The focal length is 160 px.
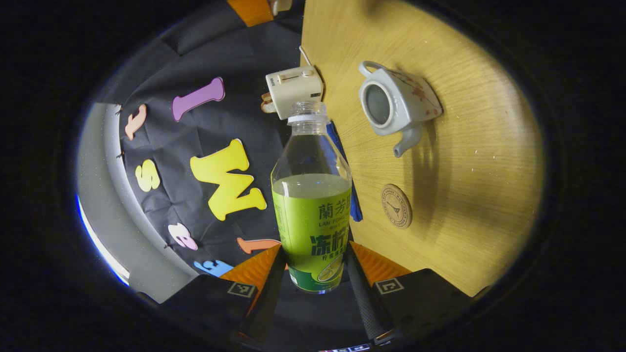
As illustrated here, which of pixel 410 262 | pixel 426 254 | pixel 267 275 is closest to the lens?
pixel 267 275

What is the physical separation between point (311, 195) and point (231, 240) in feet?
2.633

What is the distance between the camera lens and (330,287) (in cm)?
11.5

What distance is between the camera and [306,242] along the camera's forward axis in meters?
0.097

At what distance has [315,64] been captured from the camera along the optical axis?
1.196 ft

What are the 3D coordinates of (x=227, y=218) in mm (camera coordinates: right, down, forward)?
(-413, 227, 647)

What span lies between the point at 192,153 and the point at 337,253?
792mm

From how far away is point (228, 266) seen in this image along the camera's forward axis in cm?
69.5

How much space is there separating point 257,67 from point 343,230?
0.787 meters

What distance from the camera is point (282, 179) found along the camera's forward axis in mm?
97

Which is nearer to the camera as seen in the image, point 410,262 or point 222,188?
point 410,262

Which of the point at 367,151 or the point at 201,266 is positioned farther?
the point at 201,266

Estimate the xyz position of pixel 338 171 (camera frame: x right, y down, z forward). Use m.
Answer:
(0.016, -0.004, 0.100)

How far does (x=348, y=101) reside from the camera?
0.319 metres

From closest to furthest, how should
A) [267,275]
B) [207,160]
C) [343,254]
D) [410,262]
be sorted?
[267,275]
[343,254]
[410,262]
[207,160]

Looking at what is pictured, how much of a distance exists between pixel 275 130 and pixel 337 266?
1.970 feet

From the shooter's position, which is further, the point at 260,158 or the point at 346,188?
the point at 260,158

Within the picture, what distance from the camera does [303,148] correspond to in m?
0.100

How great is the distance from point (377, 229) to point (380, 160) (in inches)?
9.66

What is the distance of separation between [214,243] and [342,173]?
0.892 meters

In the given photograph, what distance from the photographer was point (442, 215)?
0.152m

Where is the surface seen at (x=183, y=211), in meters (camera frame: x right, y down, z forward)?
(-0.713, 0.214, 0.622)

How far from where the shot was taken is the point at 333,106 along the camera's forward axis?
416 millimetres
